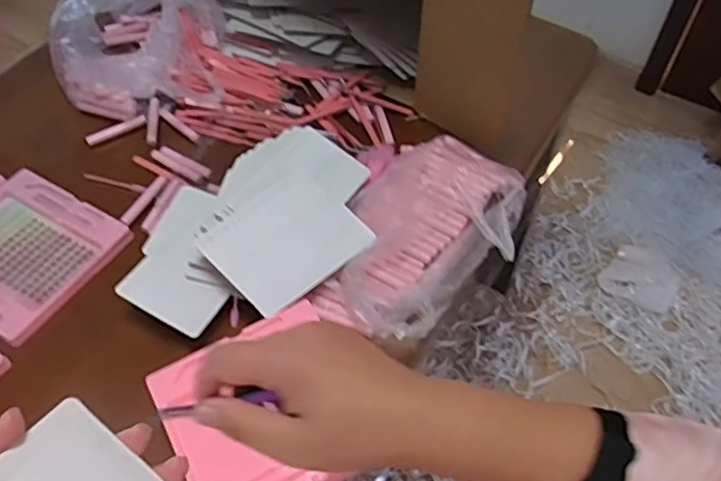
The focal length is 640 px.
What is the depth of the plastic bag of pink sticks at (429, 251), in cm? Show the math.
Edges: (468, 146), (380, 340)
Real size ~ 27.2 cm
Size in pixels = sqrt((468 - 380)**2 + (340 - 146)**2) = 213 px
Depth = focal length * real size / size in pixels = 640 * 27.2 / 213 = 81.7 cm
